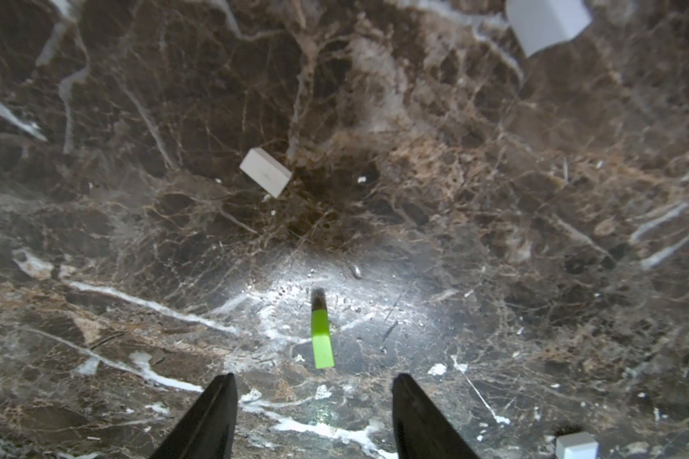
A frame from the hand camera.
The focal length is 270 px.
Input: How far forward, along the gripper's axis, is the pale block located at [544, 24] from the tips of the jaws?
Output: 39 mm
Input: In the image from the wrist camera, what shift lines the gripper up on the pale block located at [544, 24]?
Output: right 72 mm, up 106 mm
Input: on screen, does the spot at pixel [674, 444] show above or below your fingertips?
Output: below
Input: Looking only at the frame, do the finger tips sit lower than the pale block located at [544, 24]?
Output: yes
